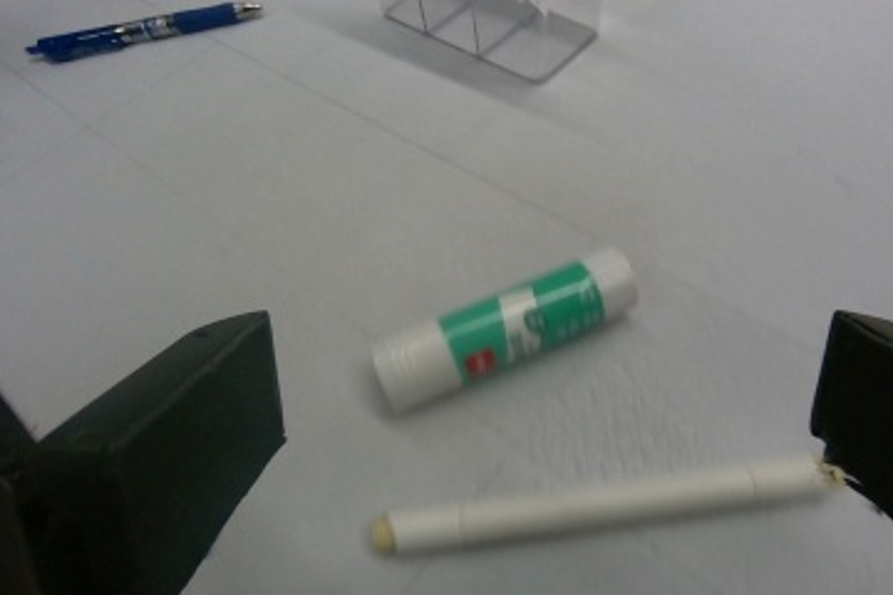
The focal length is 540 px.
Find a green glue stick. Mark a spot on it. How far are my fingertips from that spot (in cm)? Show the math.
Where the fingertips would meet: at (537, 328), depth ≈ 11.2 cm
Green glue stick: at (467, 343), depth ≈ 18.6 cm
Ahead = object depth - fingertip depth = 18.6 - 11.2 = 7.4 cm
Right of the fingertips ≈ -1.8 cm
Down from the fingertips ≈ 0.9 cm
Distance = √(ahead² + right² + down²) = √(7.4² + (-1.8)² + 0.9²) = 7.7 cm
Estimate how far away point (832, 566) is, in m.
0.16
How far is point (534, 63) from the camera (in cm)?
29.8
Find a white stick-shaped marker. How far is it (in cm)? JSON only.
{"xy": [467, 524], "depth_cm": 16.8}
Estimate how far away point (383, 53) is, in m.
0.32
